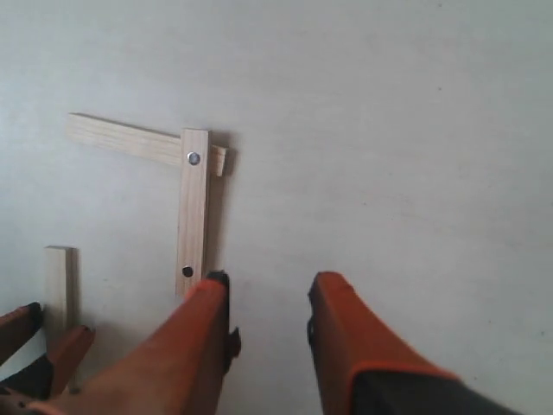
Looking at this photo, what's the depth of point (x=112, y=63) in centimeters? Round it.
28 cm
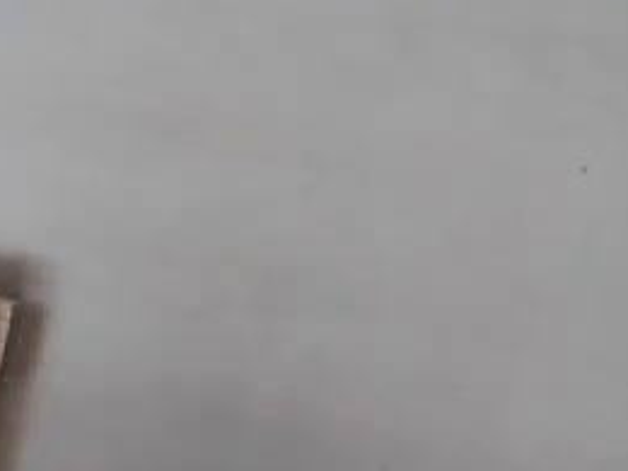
Looking at this photo, what's the depth of point (x=394, y=225) in centimeters? Round it.
27 cm
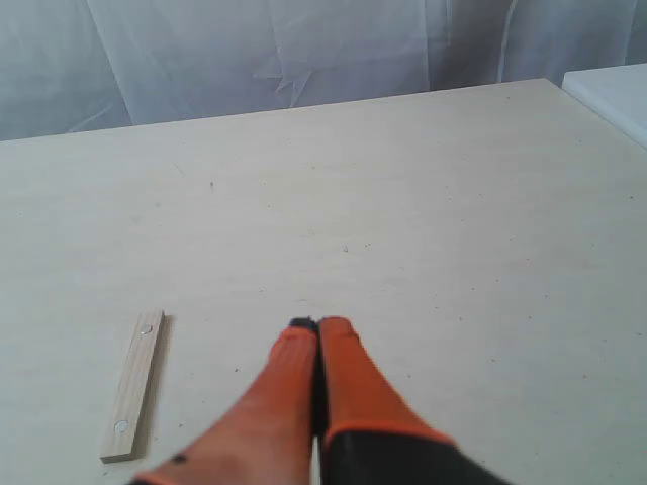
Looking at this photo, what's the depth of point (x=463, y=119) in centimeters? Round it.
59 cm
